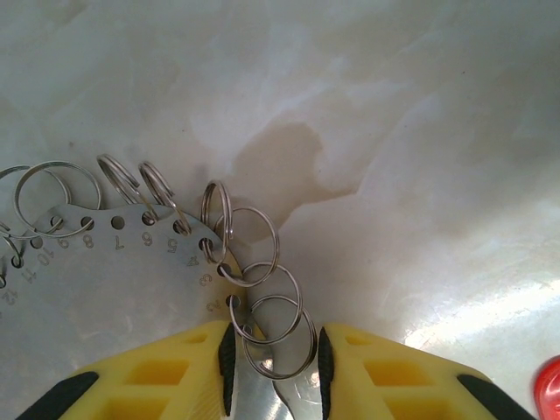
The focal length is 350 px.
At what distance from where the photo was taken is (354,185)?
0.313 feet

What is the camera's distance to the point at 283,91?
0.095m

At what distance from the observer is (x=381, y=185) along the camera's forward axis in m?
0.095

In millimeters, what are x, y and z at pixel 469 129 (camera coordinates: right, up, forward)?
(52, 22, 90)

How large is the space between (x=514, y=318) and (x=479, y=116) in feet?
0.184

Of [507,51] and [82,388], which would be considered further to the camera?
[507,51]

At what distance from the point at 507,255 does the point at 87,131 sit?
0.126 metres

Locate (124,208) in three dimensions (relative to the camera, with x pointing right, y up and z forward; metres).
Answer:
(-0.045, 0.001, 0.104)

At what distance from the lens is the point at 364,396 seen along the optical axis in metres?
0.058

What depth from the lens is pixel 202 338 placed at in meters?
0.082

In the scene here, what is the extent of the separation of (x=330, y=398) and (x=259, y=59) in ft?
0.293

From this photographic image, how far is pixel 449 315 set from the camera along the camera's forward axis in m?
0.096

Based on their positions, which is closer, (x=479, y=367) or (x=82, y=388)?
(x=82, y=388)

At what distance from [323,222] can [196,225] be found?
3.7 centimetres

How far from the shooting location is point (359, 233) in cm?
9.7

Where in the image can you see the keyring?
(122, 181)

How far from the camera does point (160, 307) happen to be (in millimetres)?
107
